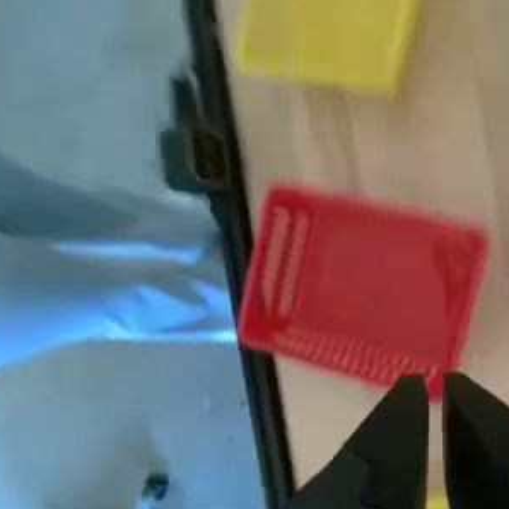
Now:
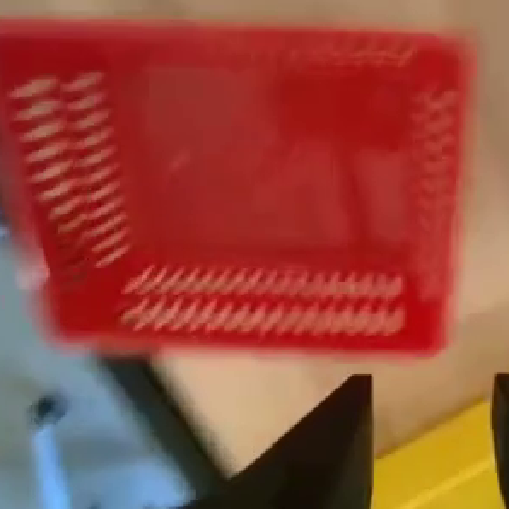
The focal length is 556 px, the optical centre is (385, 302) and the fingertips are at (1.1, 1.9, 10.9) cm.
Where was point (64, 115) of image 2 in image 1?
[287, 235]
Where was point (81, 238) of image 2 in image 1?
[272, 299]
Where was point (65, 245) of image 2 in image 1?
[263, 298]
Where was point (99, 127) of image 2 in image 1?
[300, 246]
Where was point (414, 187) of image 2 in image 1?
[455, 314]
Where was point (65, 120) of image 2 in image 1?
[287, 238]
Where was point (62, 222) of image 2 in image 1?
[267, 288]
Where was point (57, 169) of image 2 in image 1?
[275, 262]
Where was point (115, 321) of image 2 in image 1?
[271, 340]
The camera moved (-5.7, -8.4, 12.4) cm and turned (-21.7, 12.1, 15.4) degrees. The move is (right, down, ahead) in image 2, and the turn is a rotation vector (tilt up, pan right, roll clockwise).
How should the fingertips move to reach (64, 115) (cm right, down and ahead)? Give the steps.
Match in image 1: (287, 235)
Lens distortion: small
Corrected for the turn = (287, 235) rotated by (21.7, -12.1, -15.4) degrees = (89, 42)
Parallax in y = 42 - 115 = -73 px
Pixels from centre = 42 - 302 = -260 px
Depth = (focal length · move down - pixels from centre · move ahead) / parallax = (556 · (-8.4) - (-260) · 12.4) / (-73) = (-4670.4 - (-3224)) / (-73) = -1446.4 / (-73) = 19.8 cm
Right of the camera ≈ -11.6 cm
Down from the camera ≈ -6.8 cm
Offset = (right, down, depth) - fingertips = (-11.6, -6.8, 19.8) - (1.1, 1.9, 10.9) = (-12.7, -8.7, 8.9) cm
Between the fingers? no
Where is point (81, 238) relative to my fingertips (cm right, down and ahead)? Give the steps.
Match in image 1: (272, 299)
Lens distortion: small
Corrected for the turn = (272, 299) rotated by (21.7, -12.1, -15.4) degrees = (102, 124)
Parallax in y = 124 - 238 = -114 px
Pixels from centre = 124 - 302 = -178 px
Depth = (focal length · move down - pixels from centre · move ahead) / parallax = (556 · (-8.4) - (-178) · 12.4) / (-114) = (-4670.4 - (-2207.2)) / (-114) = -2463.2 / (-114) = 21.6 cm
Right of the camera = (x - centre x) · depth / focal length = (81 - 385) · 21.6 / 556 = -11.8 cm
Down from the camera = (y - centre y) · depth / focal length = (238 - 302) · 21.6 / 556 = -2.5 cm
Offset = (right, down, depth) - fingertips = (-11.8, -2.5, 21.6) - (1.1, 1.9, 10.9) = (-12.9, -4.4, 10.7) cm
Between the fingers? no
